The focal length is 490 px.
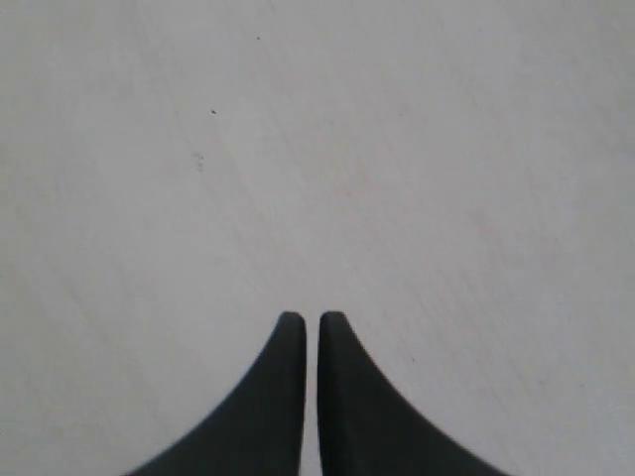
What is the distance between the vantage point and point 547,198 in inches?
8.43

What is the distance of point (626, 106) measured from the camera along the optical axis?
0.209m

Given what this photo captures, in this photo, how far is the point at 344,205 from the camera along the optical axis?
22.3cm

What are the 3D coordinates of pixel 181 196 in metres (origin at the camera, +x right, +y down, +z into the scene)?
(-0.063, -0.009, 0.231)

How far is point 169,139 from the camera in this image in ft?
0.755

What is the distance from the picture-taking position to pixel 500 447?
22.0 centimetres

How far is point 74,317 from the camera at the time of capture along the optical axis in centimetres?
23.8

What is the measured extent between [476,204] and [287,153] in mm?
88

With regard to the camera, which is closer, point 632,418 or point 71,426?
point 632,418

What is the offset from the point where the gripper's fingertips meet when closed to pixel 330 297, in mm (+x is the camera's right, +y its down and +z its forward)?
(8, 6, 105)

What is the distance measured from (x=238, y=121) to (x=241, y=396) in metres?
0.166

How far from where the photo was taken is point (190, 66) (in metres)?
0.228

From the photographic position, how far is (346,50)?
220mm

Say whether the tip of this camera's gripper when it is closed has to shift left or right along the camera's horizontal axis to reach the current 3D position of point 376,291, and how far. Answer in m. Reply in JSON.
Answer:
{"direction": "right", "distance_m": 0.028}

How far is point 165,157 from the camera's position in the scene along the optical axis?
23.1 centimetres

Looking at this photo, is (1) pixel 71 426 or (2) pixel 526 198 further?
(1) pixel 71 426

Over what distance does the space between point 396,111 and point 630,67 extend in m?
0.099

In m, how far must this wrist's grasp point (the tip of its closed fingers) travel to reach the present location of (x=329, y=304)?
0.106

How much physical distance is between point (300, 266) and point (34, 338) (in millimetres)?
136

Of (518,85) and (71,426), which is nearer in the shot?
(518,85)

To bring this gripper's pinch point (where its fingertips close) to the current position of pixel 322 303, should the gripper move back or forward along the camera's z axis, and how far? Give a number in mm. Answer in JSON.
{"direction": "forward", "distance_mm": 106}

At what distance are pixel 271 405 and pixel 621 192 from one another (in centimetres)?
19.6

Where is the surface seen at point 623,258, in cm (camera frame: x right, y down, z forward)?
(13.2, 1.8, 21.2)

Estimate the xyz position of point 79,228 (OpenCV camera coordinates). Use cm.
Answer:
(-11.3, 0.6, 23.6)

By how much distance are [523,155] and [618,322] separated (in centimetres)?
8.3
